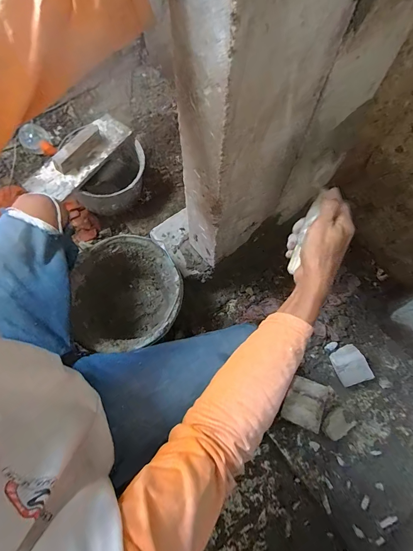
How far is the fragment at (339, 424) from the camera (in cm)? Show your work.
Endpoints: (322, 431), (344, 410)
Physical span ≈ 7.3 cm
Apparent span = √((344 - 322)² + (431 - 410)²) = 30 px
Focal length ≈ 290 px
Depth = focal length × physical span / apparent span = 290 × 7.3 / 30 = 70.6 cm
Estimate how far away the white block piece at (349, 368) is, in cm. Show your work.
Endpoints: (341, 347), (359, 383)
Physical span ≈ 10.2 cm
Apparent span = √((359 - 341)² + (383 - 347)²) = 40 px
Depth = focal length × physical span / apparent span = 290 × 10.2 / 40 = 74.0 cm
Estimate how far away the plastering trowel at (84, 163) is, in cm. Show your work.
Endpoints: (39, 193), (116, 119)
Physical span ≈ 28.2 cm
Apparent span = √((116 - 39)² + (193 - 119)²) = 107 px
Depth = focal length × physical span / apparent span = 290 × 28.2 / 107 = 76.4 cm
